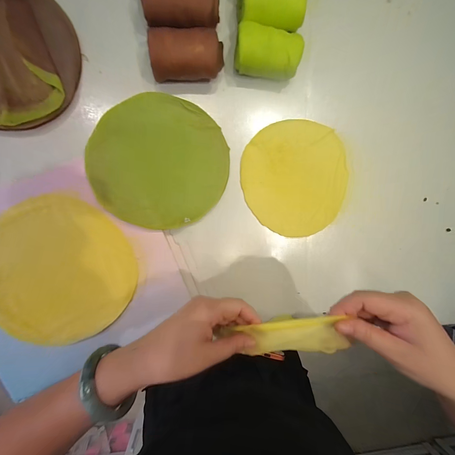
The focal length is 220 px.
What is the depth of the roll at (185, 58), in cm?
33.0
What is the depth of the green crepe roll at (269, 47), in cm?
34.3
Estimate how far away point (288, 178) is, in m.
0.385
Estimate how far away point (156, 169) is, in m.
0.334
